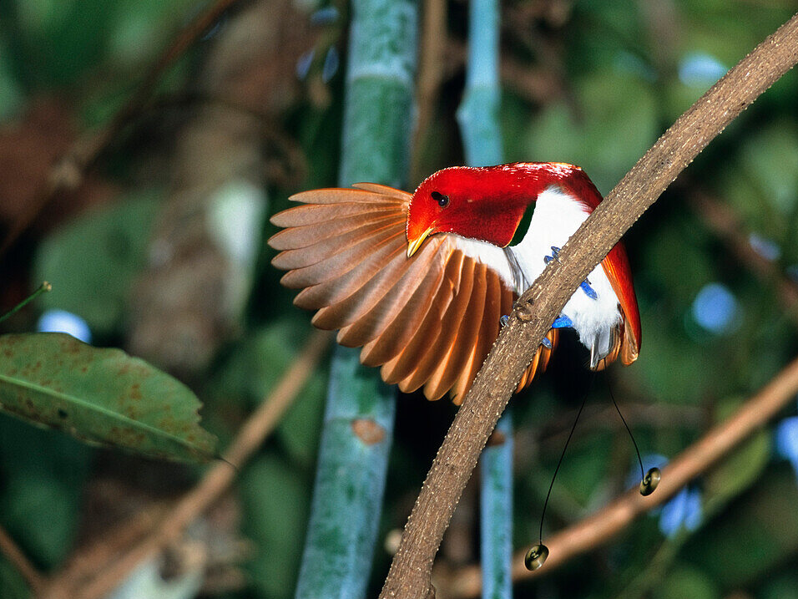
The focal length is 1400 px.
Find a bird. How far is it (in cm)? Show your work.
Position in the image: (450, 270)
Endpoints: (274, 261), (629, 277)
Span in the image = sqrt((629 - 274)**2 + (277 - 261)**2) = 355 px
Actual span ~ 11.5 cm
Distance = focal length * actual span / span in the image = 1400 * 11.5 / 355 = 45.4 cm
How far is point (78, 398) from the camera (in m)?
0.529
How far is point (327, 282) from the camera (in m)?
0.447
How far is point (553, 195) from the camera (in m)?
0.447
